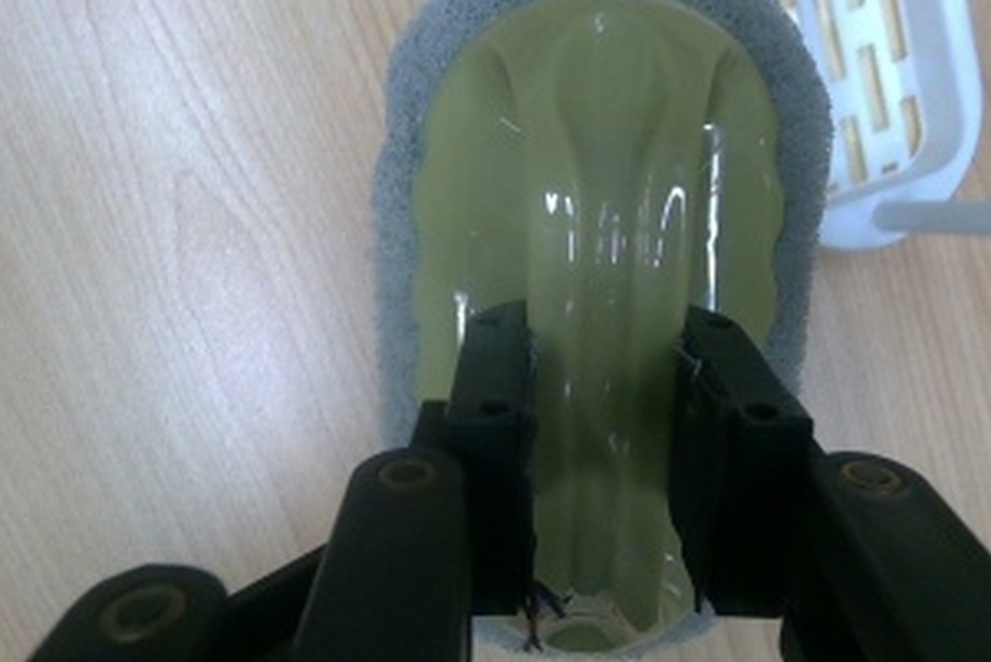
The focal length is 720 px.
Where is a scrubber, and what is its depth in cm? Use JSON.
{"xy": [600, 166], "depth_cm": 9.3}
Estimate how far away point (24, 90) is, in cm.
17.1
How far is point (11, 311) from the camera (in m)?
0.180
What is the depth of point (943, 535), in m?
0.062
